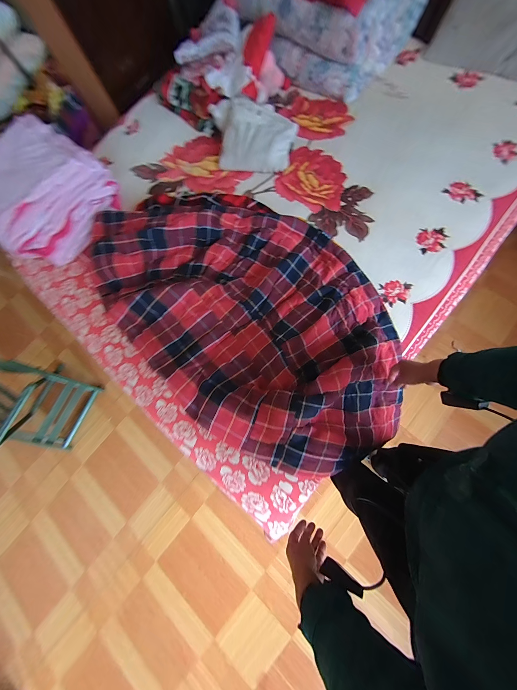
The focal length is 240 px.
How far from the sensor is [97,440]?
4.040 ft

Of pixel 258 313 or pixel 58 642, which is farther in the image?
pixel 58 642

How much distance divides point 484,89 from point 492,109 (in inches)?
3.29

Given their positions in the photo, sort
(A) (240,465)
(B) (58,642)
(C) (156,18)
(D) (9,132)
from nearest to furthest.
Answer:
(A) (240,465) < (D) (9,132) < (B) (58,642) < (C) (156,18)

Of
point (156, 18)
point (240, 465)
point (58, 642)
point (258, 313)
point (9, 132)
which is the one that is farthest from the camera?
point (156, 18)

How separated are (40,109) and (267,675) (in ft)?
9.08

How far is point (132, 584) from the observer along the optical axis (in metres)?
1.06

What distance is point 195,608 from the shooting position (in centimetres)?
100.6

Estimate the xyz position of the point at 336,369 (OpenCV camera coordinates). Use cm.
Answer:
(21.1, 6.6, 65.1)

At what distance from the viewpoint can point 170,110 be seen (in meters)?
1.07

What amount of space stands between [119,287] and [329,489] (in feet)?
4.03

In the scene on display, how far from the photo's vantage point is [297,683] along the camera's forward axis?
2.890ft

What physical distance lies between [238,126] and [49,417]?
1579 millimetres

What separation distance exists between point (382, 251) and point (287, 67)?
35.80 inches

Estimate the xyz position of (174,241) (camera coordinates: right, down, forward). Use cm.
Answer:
(-30.2, -37.0, 85.6)

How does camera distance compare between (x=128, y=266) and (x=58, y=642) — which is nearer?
(x=128, y=266)

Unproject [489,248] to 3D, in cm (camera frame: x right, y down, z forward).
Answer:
(79.8, -33.2, 82.5)

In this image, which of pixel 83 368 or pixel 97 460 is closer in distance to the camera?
pixel 97 460

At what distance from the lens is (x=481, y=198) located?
853mm

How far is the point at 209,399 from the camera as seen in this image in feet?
2.34

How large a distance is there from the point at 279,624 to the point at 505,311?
1.69 metres

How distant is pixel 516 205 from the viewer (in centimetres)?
85.0

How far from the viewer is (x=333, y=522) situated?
1049mm
